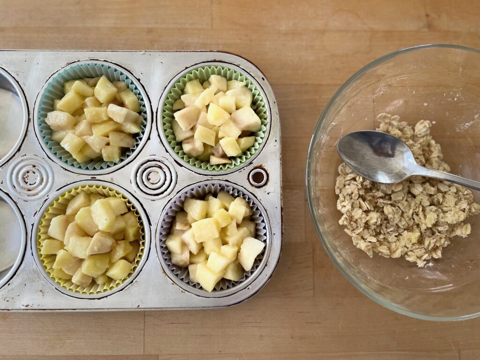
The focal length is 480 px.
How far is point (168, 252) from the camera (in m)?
0.298
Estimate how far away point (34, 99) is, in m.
0.304
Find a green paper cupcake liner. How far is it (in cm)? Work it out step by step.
Pixel: (59, 94)
Edges: (68, 164), (95, 62)
Span in pixels = sqrt((95 - 68)^2 + (164 - 62)^2) = 106 px
Actual span: about 6.6 cm
Depth = focal length * actual span / span in pixels = 480 * 6.6 / 106 = 29.9 cm
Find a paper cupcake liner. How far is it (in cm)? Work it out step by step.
Pixel: (201, 194)
Edges: (159, 241), (264, 219)
Span in pixels = sqrt((264 - 159)^2 + (241 - 219)^2) = 107 px
Actual span: about 6.6 cm
Depth = focal length * actual span / span in pixels = 480 * 6.6 / 107 = 29.6 cm
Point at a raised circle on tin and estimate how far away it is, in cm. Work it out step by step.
Pixel: (30, 177)
Edges: (6, 181), (53, 173)
Span in pixels = sqrt((53 - 6)^2 + (181 - 173)^2) = 48 px
Actual span: about 2.9 cm
Depth = focal length * actual span / span in pixels = 480 * 2.9 / 48 = 29.0 cm
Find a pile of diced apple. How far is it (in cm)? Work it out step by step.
Pixel: (214, 239)
Edges: (196, 281), (232, 196)
Span in pixels = sqrt((232 - 196)^2 + (281 - 196)^2) = 92 px
Actual span: about 5.5 cm
Depth = focal length * actual span / span in pixels = 480 * 5.5 / 92 = 28.7 cm
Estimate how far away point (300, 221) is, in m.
0.321
